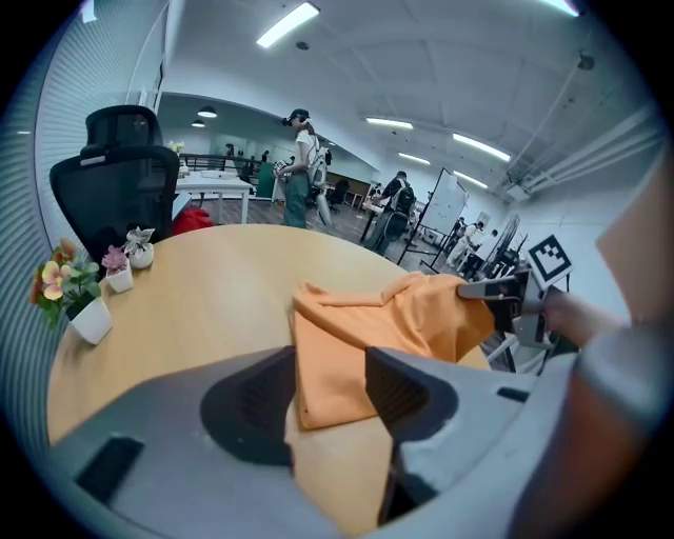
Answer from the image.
The actual distance between the spot at (262,183) and the spot at (389,222) is close to 3.21 meters.
Of the spot at (351,224) and the spot at (199,178), the one nearer the lens is the spot at (199,178).
Measured from the camera, the spot at (256,212) is 2.88 meters away.
Between the spot at (389,222) and the spot at (411,133), the one lying at greater depth is the spot at (411,133).
